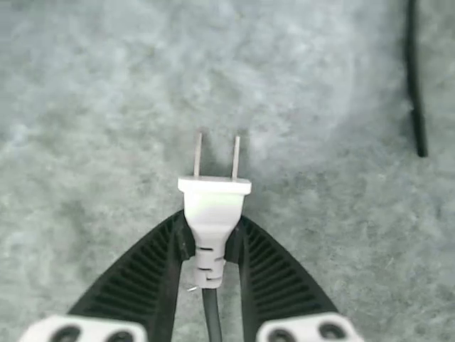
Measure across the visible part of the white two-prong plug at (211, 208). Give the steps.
Physical span ≈ 2.0 cm
Opposite edges: (183, 200), (240, 218)
Apparent span = √((240 − 183)² + (218 − 200)²) = 60 px
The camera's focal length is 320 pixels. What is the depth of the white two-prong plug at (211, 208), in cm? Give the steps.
Depth = focal length × physical span / apparent span = 320 × 2.0 / 60 = 10.7 cm
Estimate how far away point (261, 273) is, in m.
0.10
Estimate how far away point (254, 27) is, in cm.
10.1
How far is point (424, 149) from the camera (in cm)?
11.7
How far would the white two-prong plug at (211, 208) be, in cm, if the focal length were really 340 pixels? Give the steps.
Depth = focal length × physical span / apparent span = 340 × 2.0 / 60 = 11.3 cm
